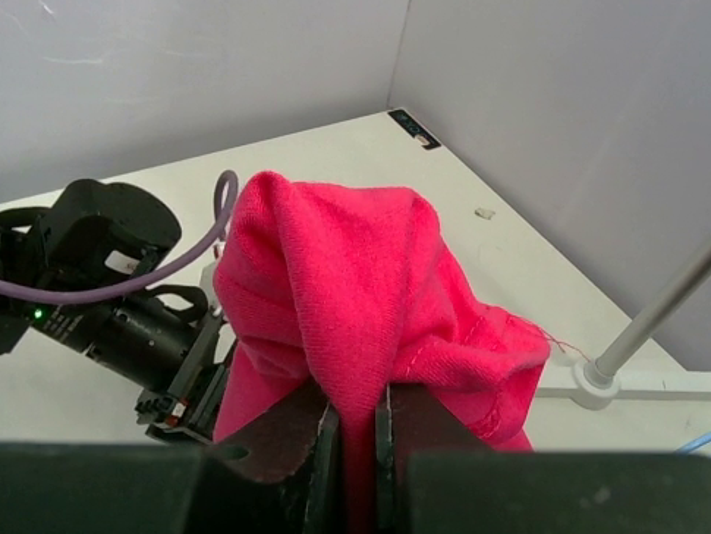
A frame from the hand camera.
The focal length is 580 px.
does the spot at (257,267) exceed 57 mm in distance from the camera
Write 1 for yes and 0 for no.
1
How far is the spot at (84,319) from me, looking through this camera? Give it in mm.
391
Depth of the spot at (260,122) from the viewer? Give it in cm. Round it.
88
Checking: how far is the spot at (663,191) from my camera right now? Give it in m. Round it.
0.66
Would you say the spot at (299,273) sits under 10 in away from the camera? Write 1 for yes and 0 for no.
1
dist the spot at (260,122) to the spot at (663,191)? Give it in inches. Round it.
22
